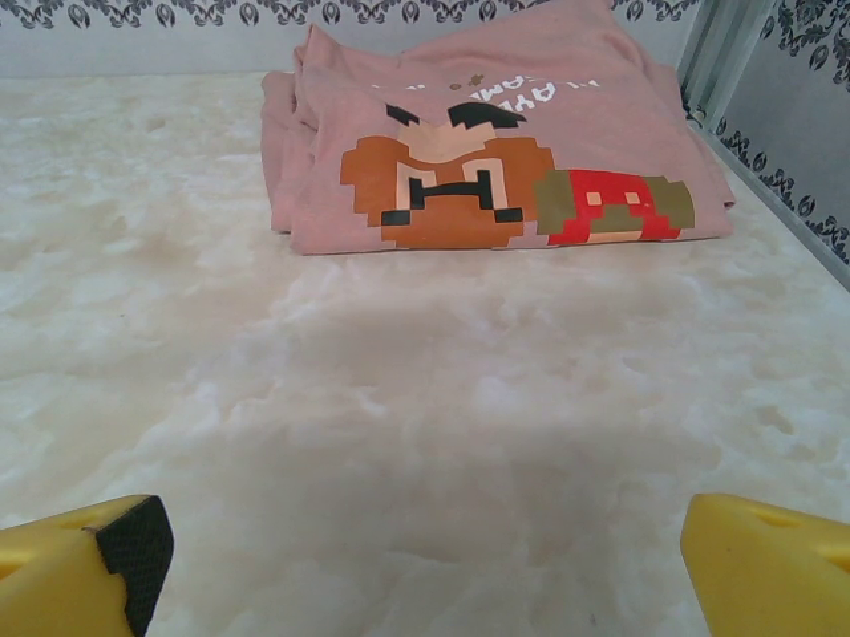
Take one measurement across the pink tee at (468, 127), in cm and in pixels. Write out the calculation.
Actual size: about 25.2 cm
Edge pixels: (261, 139), (683, 116)
Size in pixels = sqrt((683 - 261)^2 + (139 - 116)^2) = 423 px
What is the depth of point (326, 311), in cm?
23.5
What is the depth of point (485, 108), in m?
0.28
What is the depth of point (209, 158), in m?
0.32
